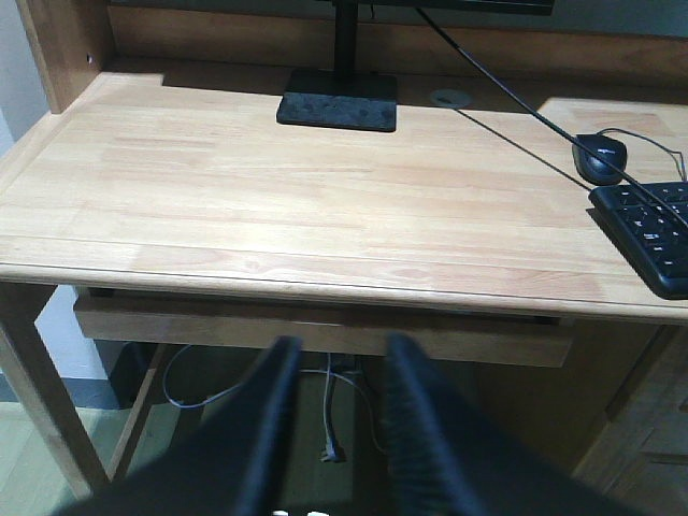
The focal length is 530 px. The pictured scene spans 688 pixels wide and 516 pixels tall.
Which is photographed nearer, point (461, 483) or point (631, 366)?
point (461, 483)

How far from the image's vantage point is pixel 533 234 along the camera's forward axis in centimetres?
61.3

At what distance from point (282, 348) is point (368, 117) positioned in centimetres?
69.8

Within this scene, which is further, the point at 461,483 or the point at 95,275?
the point at 95,275

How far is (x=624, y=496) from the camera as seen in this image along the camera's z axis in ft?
2.686

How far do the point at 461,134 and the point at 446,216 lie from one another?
0.203 metres

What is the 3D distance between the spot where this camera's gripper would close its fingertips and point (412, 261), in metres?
0.449

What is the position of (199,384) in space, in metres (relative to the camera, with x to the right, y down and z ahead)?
(-0.362, 0.348, 1.310)

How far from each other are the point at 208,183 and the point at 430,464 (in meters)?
0.589

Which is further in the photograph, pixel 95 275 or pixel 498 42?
pixel 498 42

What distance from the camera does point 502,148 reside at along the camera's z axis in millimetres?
758

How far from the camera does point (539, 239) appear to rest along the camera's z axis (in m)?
0.609

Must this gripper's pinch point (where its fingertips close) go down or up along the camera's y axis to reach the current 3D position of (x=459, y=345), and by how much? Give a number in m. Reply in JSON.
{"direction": "down", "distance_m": 0.082}

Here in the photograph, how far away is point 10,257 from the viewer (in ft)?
1.697

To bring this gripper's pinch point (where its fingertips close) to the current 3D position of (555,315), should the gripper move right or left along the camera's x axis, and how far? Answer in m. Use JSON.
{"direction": "right", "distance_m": 0.206}

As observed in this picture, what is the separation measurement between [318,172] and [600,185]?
1.184ft

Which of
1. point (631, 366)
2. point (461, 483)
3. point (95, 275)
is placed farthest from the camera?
point (631, 366)

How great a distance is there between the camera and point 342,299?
528 mm

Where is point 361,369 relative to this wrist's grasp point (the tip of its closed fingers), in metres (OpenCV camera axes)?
(0.036, 0.296, 1.248)

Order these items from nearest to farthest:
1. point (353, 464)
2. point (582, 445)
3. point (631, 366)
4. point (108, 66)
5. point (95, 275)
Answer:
point (95, 275) < point (631, 366) < point (582, 445) < point (108, 66) < point (353, 464)

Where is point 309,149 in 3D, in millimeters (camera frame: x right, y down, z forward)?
(-51, -123, 711)

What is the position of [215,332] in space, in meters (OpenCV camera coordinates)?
(-0.144, 0.099, 0.582)

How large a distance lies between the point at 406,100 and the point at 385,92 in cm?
3.6

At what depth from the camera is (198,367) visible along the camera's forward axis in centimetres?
134.7

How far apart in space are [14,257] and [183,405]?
32.48 inches

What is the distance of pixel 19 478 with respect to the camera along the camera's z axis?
1.085m

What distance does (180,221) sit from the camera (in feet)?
1.895
